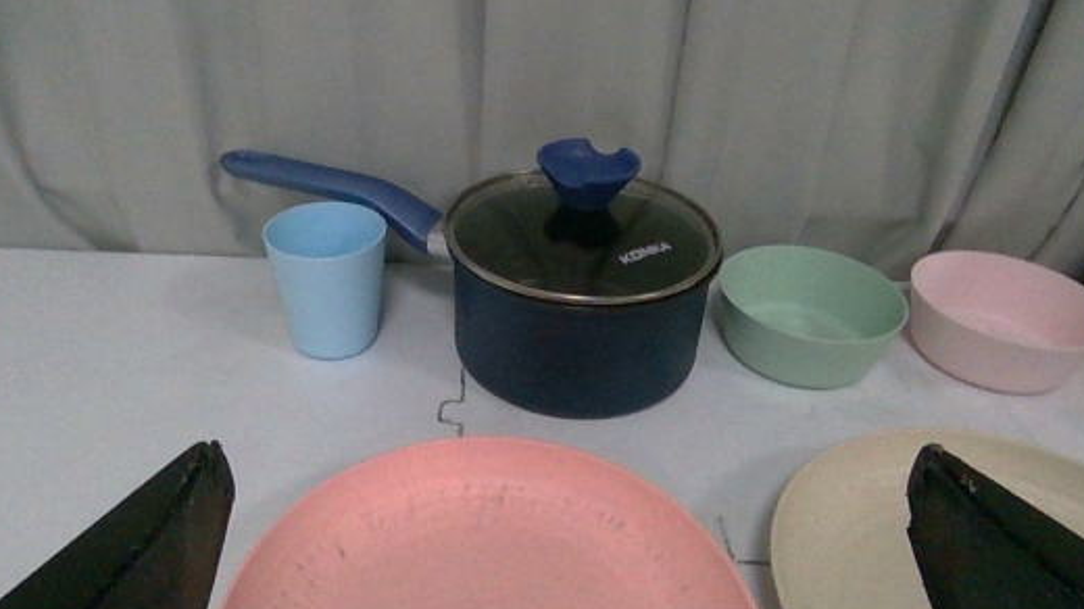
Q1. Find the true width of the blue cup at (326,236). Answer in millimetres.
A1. about 67 mm

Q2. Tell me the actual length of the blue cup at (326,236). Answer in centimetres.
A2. about 10.2 cm

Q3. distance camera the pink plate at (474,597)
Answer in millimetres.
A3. about 388 mm

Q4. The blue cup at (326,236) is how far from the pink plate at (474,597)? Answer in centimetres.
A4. about 26.4 cm

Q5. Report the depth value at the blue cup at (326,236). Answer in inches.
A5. about 21.9 in

